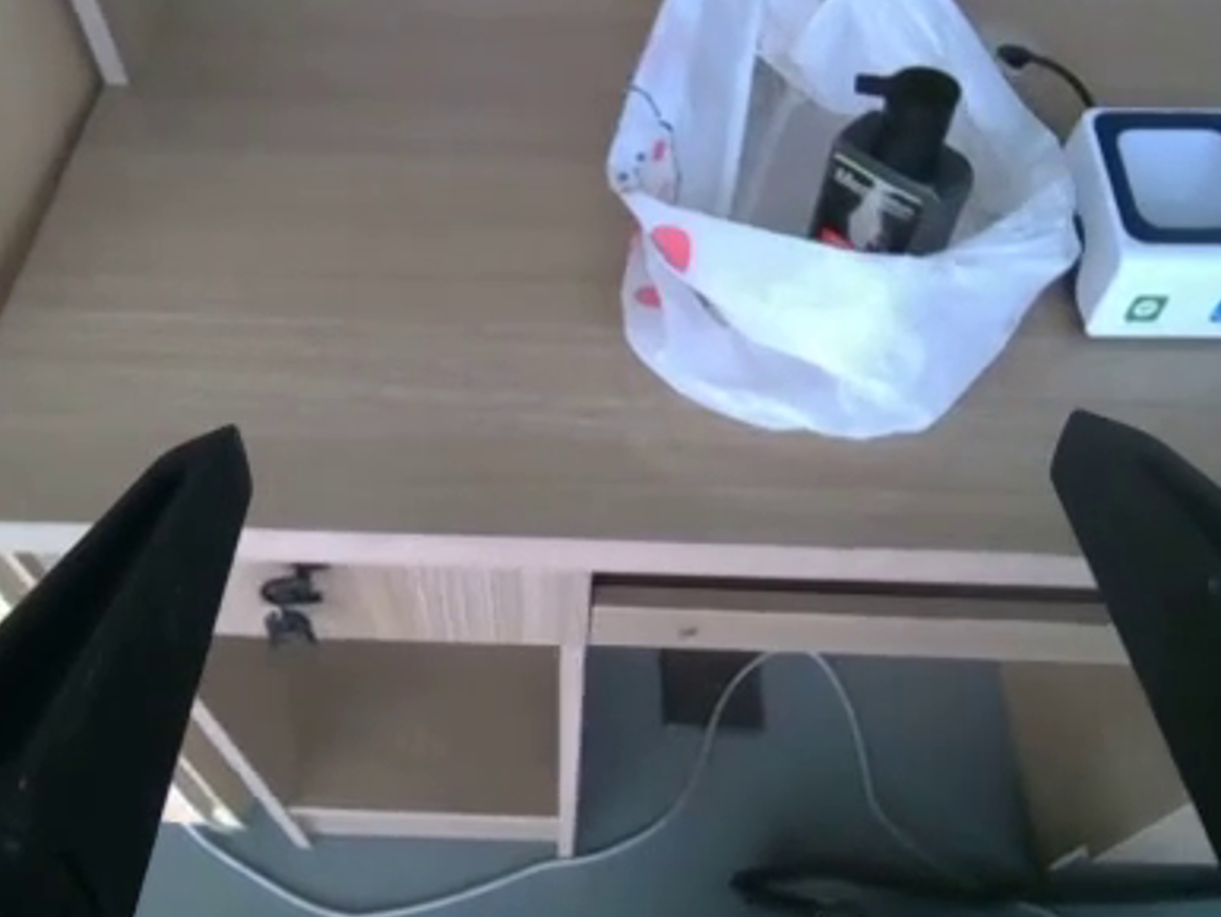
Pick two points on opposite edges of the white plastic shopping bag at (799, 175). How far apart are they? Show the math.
Actual size ≈ 22.8 cm
Edges: (608, 175), (1070, 175)
Apparent size = 1070 - 608 = 462 px
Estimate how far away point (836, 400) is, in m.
0.467
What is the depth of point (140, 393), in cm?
52.1
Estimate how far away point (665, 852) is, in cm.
109.1
